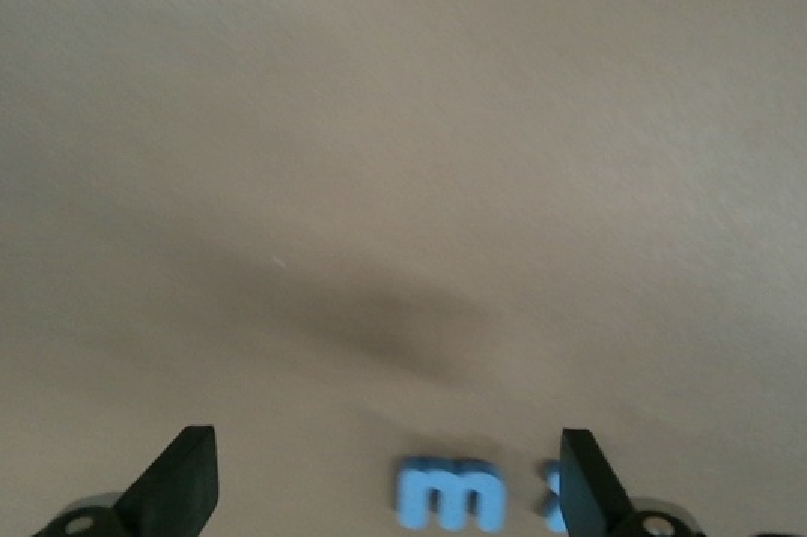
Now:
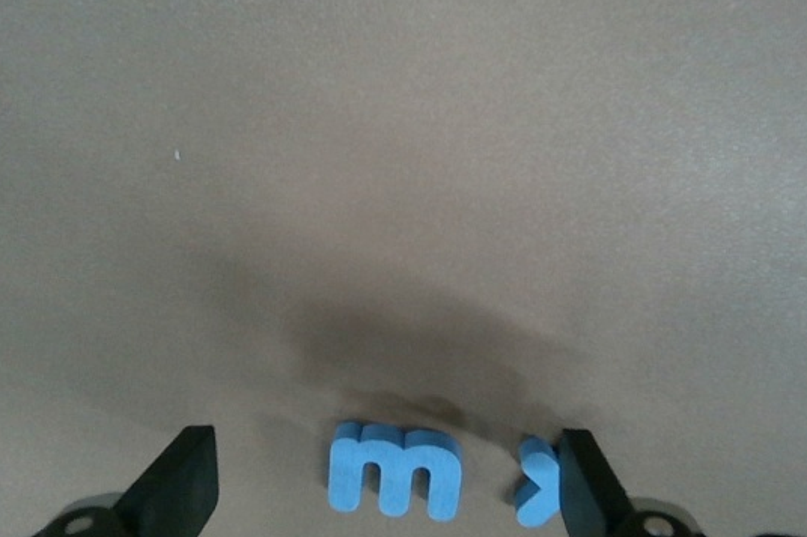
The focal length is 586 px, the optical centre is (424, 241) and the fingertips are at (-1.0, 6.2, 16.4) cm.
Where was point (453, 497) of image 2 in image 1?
[498, 513]
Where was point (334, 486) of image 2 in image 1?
[403, 508]
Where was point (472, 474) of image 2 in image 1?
[511, 493]
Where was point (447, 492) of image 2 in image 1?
[493, 509]
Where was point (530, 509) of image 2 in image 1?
[556, 518]
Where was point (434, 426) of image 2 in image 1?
[480, 457]
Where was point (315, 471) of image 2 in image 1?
[384, 496]
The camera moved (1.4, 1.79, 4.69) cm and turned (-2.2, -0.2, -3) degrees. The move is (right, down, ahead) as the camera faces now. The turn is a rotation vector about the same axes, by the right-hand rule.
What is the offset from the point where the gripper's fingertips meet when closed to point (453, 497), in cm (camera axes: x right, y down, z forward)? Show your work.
In image 1: (498, 513)
Lens distortion: small
Without the rotation = (498, 513) rotated by (2.2, 0.2, 3) degrees = (485, 490)
Disparity in x = 485 - 453 = 32 px
Pixels from centre = 485 - 424 = 61 px
Depth = (focal length · move right - pixels from centre · move ahead) / disparity = (586 · 1.4 - 61 · 4.69) / 32 = (820.4 - 286.09) / 32 = 534.31 / 32 = 16.7 cm
Right of the camera = (x - centre x) · depth / focal length = (453 - 424) · 16.7 / 586 = 0.8 cm
Down from the camera = (y - centre y) · depth / focal length = (497 - 241) · 16.7 / 586 = 7.3 cm
Offset = (right, down, depth) - fingertips = (0.8, 7.3, 16.7) - (-1.0, 6.2, 16.4) = (1.8, 1.1, 0.3) cm
If I closed now, would that point be between the fingertips? maybe
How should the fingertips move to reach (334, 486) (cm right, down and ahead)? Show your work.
In image 1: (403, 508)
Lens distortion: small
Without the rotation = (403, 508) rotated by (2.2, 0.2, 3) degrees = (392, 480)
Disparity in x = 392 - 334 = 58 px
Pixels from centre = 392 - 424 = -32 px
Depth = (focal length · move right - pixels from centre · move ahead) / disparity = (586 · 1.4 - (-32) · 4.69) / 58 = (820.4 - (-150.08)) / 58 = 970.48 / 58 = 16.7 cm
Right of the camera = (x - centre x) · depth / focal length = (334 - 424) · 16.7 / 586 = -2.6 cm
Down from the camera = (y - centre y) · depth / focal length = (486 - 241) · 16.7 / 586 = 7.0 cm
Offset = (right, down, depth) - fingertips = (-2.6, 7.0, 16.7) - (-1.0, 6.2, 16.4) = (-1.6, 0.8, 0.3) cm
If I closed now, would that point be between the fingertips? yes
